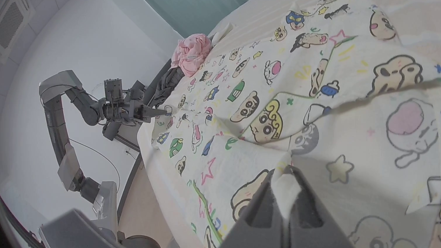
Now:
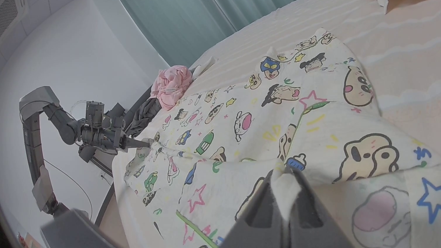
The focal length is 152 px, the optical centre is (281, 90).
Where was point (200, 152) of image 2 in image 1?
[232, 99]
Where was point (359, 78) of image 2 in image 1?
[383, 19]
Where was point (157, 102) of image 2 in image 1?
[178, 70]
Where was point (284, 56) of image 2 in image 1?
[307, 11]
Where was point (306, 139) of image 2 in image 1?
[338, 68]
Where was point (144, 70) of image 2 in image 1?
[161, 46]
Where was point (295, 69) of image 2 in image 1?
[320, 20]
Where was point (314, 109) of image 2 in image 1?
[344, 42]
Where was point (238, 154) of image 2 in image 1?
[272, 91]
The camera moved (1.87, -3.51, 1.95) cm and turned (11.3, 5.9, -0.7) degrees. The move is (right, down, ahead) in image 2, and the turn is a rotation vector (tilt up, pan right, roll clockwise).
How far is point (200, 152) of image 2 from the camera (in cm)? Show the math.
Same point in image 1: (232, 99)
Lens distortion: too large to triangulate
Depth: about 20.8 cm
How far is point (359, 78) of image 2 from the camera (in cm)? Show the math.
Same point in image 1: (383, 19)
Lens distortion: too large to triangulate
Depth: about 14.3 cm
